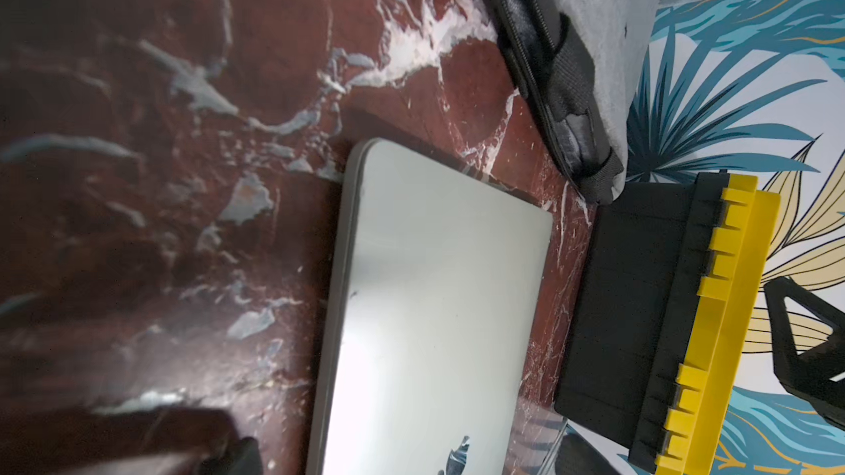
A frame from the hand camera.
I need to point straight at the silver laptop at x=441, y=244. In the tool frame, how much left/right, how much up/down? 14 millimeters to the right, 28 millimeters up
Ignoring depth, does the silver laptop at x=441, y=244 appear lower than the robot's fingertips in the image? no
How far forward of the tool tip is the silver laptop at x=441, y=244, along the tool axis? 70 millimeters
